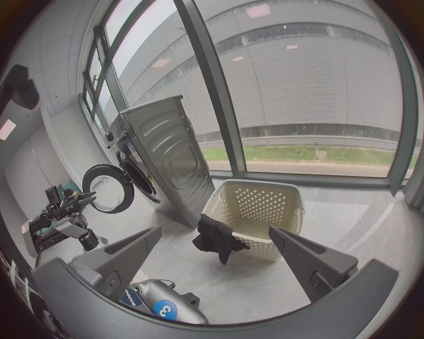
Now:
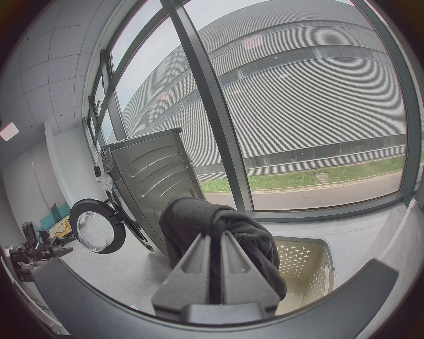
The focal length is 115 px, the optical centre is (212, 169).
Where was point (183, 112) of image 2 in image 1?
[183, 79]
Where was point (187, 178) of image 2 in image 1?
[188, 138]
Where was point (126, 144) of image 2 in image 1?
[138, 109]
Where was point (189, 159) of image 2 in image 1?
[190, 122]
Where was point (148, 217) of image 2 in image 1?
[159, 169]
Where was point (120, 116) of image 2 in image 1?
[119, 87]
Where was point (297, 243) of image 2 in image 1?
[275, 189]
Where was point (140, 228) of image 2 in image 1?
[151, 181]
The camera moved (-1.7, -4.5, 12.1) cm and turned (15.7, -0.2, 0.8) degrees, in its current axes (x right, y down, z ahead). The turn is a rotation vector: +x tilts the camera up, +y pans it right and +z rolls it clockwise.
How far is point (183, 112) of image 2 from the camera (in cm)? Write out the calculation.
Same point in image 1: (183, 79)
Lens distortion: too large to triangulate
Depth by eye: about 81.6 cm
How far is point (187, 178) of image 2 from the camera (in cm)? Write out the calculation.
Same point in image 1: (188, 138)
Lens distortion: small
Without the rotation = (188, 138) rotated by (-15.7, 0.2, -0.8) degrees = (189, 171)
Shift in y = 171 - 178 = -7 px, too small to triangulate
Depth by eye: about 60.1 cm
